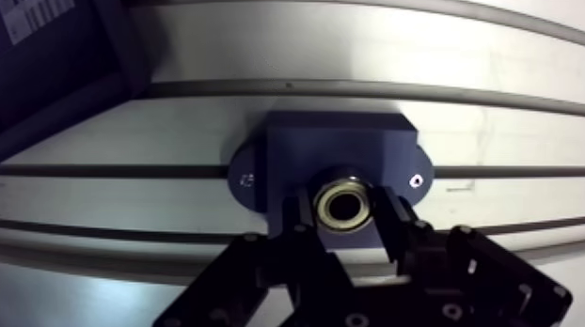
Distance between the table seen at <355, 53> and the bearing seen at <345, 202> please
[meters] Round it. roughly 0.08 m
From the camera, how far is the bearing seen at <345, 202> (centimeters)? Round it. 18 cm, roughly.
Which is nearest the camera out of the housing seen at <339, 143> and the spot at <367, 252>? Should be the housing seen at <339, 143>.
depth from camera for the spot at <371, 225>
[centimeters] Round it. Close to 19 cm.
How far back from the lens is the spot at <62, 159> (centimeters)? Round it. Maybe 20 cm.
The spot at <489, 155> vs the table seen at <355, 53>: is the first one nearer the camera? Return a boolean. False
